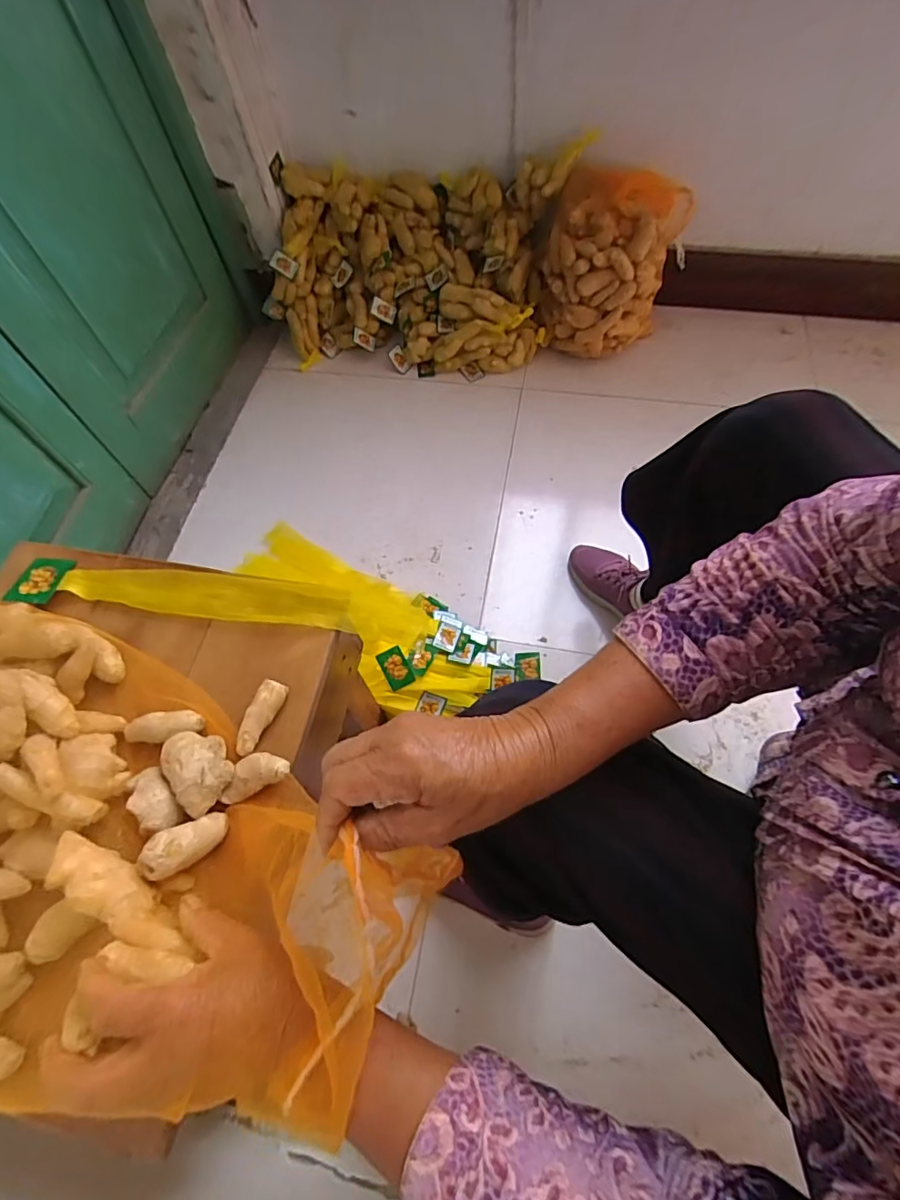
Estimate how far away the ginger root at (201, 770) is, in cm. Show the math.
Opposite edges: (194, 732), (194, 819)
Actual size ~ 6.8 cm
Size in pixels = 819 - 732 = 87 px
Focal length ~ 540 px
Depth = focal length * actual size / size in pixels = 540 * 6.8 / 87 = 42.2 cm
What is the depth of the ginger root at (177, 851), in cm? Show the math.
Opposite edges: (137, 869), (228, 819)
Actual size ~ 7.4 cm
Size in pixels = sqrt((228 - 137)**2 + (869 - 819)**2) = 104 px
Depth = focal length * actual size / size in pixels = 540 * 7.4 / 104 = 38.4 cm
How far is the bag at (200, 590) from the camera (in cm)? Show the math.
Opposite edges: (19, 577), (347, 608)
Actual size ~ 32.5 cm
Size in pixels = sqrt((347 - 19)**2 + (608 - 577)**2) = 329 px
Depth = focal length * actual size / size in pixels = 540 * 32.5 / 329 = 53.3 cm
